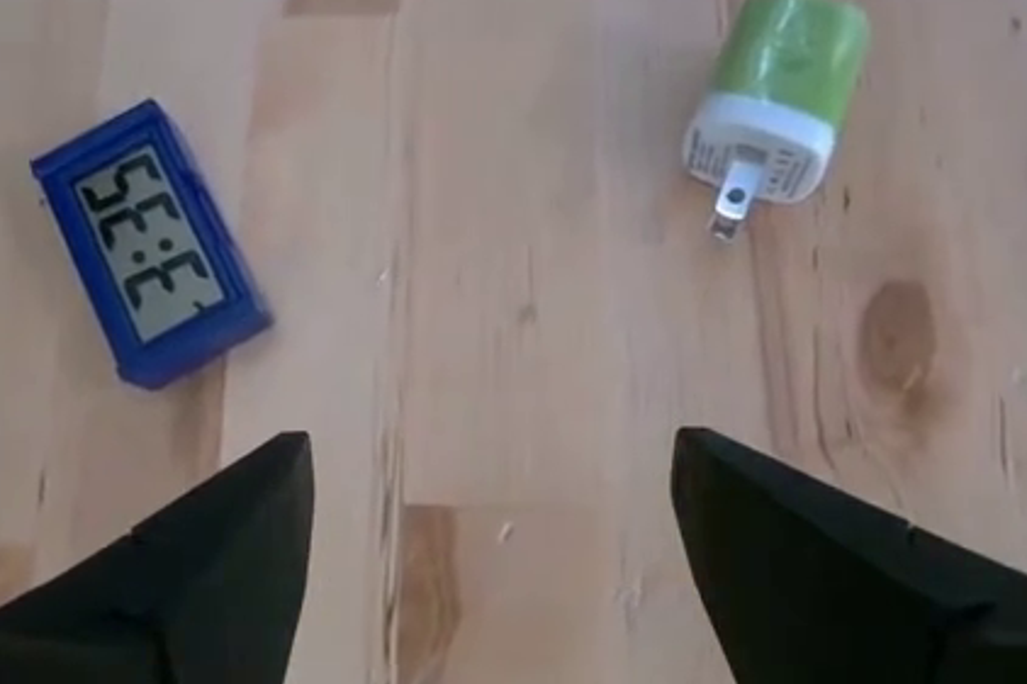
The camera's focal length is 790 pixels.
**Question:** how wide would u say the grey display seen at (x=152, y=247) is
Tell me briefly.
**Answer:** It's about 2.2 centimetres across.

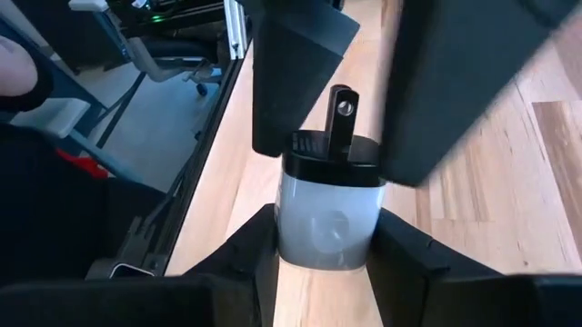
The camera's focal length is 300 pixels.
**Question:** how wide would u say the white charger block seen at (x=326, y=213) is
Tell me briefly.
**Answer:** It's about 2.8 centimetres across.

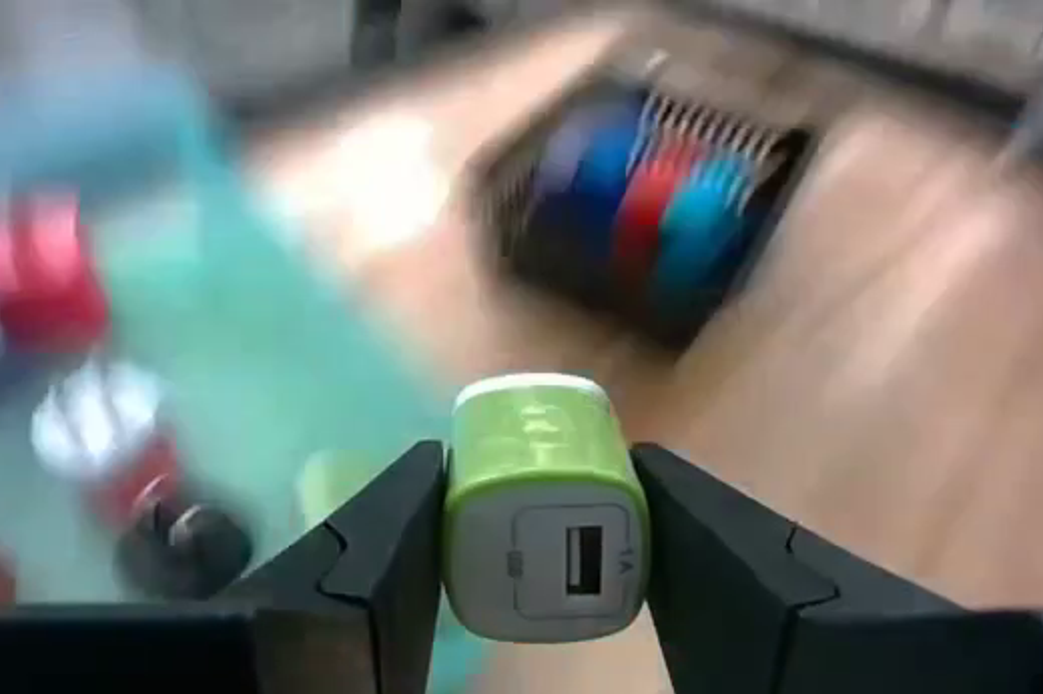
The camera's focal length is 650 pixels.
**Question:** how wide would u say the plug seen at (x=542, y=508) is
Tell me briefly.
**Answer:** It's about 2.5 centimetres across.

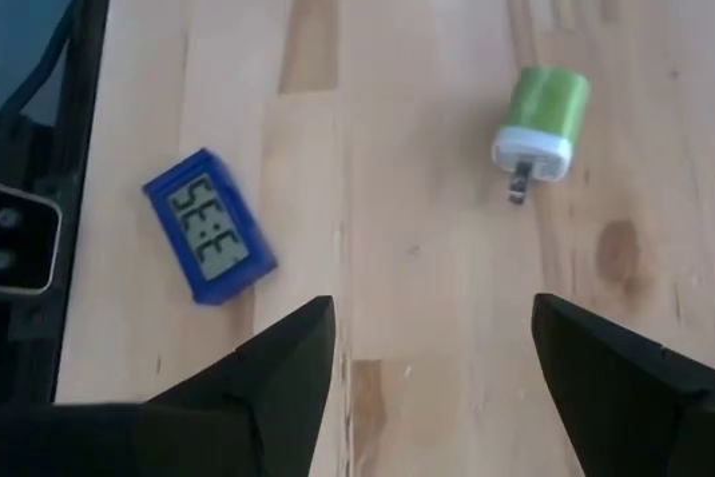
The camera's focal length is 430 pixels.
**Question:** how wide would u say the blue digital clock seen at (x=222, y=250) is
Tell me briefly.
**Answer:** It's about 3.6 centimetres across.

